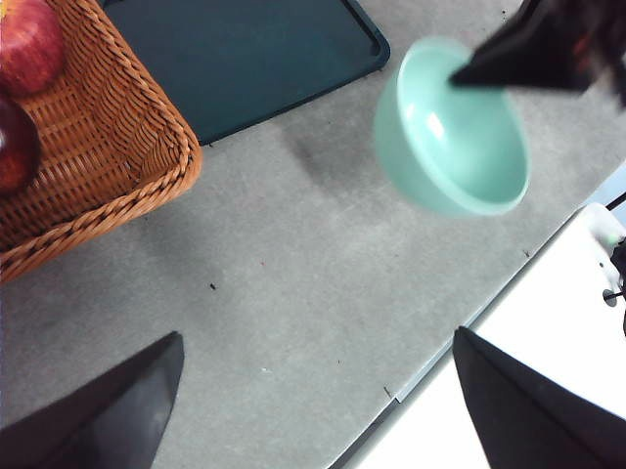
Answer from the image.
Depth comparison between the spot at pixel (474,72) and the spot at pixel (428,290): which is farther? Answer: the spot at pixel (428,290)
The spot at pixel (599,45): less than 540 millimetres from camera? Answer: yes
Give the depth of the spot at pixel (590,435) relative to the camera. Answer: 72 millimetres
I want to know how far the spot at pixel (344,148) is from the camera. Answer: 426 millimetres
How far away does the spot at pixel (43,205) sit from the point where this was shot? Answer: 301 millimetres
